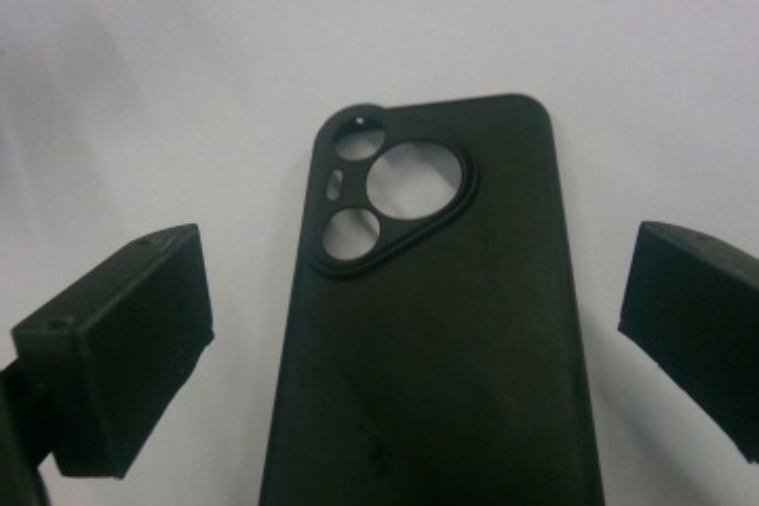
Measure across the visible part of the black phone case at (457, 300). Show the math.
Actual size ≈ 7.4 cm
Edges: (292, 300), (574, 300)
Size in the image = 574 - 292 = 282 px
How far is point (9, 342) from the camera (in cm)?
15.6
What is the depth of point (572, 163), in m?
0.141
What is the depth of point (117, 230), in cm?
17.0
